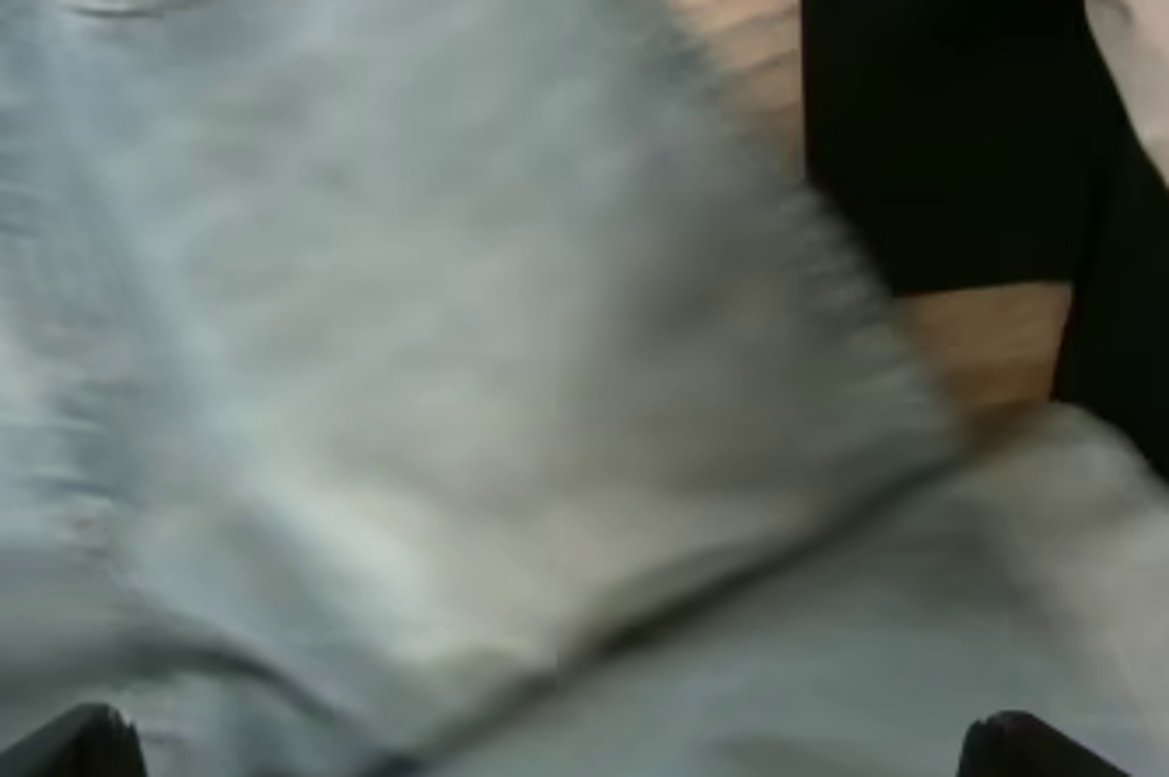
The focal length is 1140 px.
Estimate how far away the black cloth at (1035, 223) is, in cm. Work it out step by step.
Real size ≈ 5.9 cm
Edge pixels: (890, 287), (1153, 173)
Size in pixels = sqrt((1153 - 890)^2 + (287 - 173)^2) = 287 px
Depth = focal length * real size / size in pixels = 1140 * 5.9 / 287 = 23.4 cm
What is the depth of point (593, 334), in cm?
28.0
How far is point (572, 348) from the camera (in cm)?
28.2
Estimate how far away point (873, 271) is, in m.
0.265
